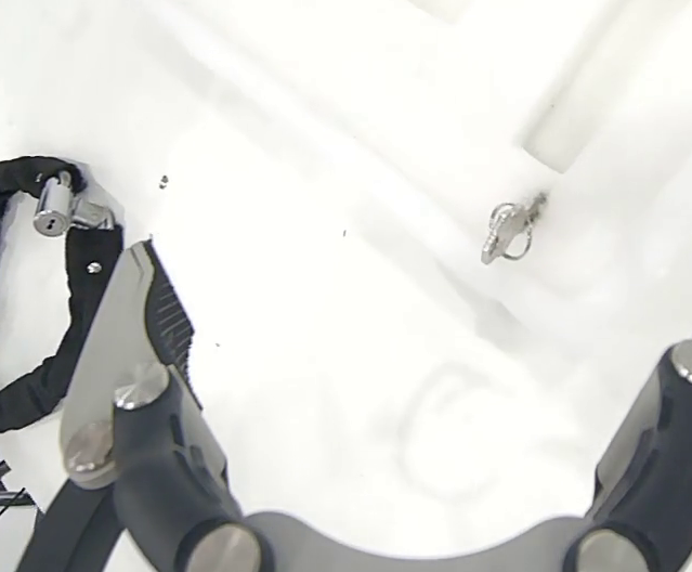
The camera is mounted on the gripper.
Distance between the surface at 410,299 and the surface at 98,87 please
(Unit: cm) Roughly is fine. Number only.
27
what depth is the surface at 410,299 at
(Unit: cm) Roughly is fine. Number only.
26
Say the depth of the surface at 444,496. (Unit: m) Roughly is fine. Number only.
0.27
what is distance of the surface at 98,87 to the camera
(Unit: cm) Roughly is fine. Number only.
37
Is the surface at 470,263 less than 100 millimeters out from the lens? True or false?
false
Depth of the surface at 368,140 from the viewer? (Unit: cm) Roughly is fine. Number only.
22
